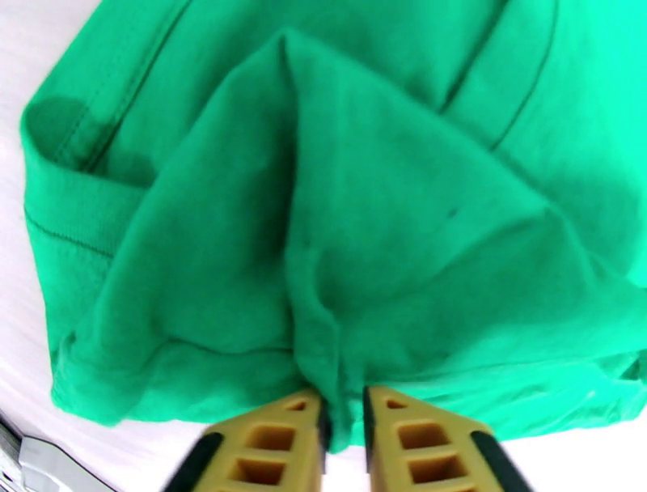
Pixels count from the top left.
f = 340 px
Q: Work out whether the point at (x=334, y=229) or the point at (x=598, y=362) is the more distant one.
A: Checking the point at (x=334, y=229) against the point at (x=598, y=362), the farther from the camera turns out to be the point at (x=598, y=362).
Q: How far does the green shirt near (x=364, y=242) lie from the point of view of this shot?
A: The estimated depth of the green shirt near (x=364, y=242) from the camera is 7.5 cm.
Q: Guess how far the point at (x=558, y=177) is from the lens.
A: The point at (x=558, y=177) sits 8.5 cm from the camera.
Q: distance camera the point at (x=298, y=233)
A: The point at (x=298, y=233) sits 7.3 cm from the camera.
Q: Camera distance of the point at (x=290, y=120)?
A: The distance between the lens and the point at (x=290, y=120) is 6.4 cm.
